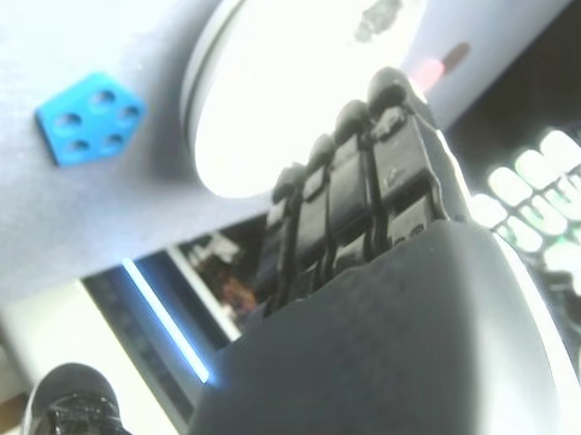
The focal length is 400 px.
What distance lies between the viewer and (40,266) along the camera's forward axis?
0.847 feet

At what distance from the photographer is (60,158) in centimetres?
18.7

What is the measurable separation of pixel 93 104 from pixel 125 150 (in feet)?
0.154

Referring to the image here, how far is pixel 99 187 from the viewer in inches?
9.25

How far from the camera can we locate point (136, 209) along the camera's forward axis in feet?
0.924

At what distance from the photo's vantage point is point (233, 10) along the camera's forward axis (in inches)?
6.80

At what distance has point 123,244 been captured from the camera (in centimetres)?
30.9

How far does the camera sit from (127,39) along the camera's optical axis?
17.0 cm

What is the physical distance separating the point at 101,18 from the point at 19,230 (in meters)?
0.130

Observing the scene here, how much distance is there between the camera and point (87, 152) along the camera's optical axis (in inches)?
7.70

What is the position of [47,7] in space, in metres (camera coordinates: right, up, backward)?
(-0.085, 0.073, -0.138)

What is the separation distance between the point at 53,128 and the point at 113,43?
0.045m

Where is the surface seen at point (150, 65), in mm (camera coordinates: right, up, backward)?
(-67, 72, -189)

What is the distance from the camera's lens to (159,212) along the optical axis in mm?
309

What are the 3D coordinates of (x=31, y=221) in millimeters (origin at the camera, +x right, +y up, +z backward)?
(-144, -2, -217)

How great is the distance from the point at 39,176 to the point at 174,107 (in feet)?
0.256
